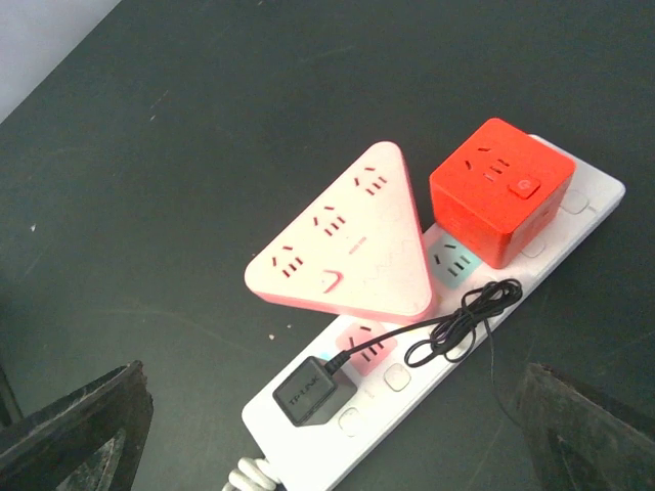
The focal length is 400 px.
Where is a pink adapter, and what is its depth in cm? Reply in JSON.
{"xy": [349, 258], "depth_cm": 27.1}
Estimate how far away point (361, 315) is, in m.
0.270
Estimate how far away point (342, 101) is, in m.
0.403
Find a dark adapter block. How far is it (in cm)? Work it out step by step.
Location: (312, 394)
Opposite edges: (288, 418), (332, 374)
Size in the image = sqrt((332 - 288)**2 + (418 - 374)**2) = 62 px
Actual size ~ 3.5 cm
Distance = focal length * actual size / size in the image = 400 * 3.5 / 62 = 22.6 cm
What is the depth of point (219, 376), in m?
0.332
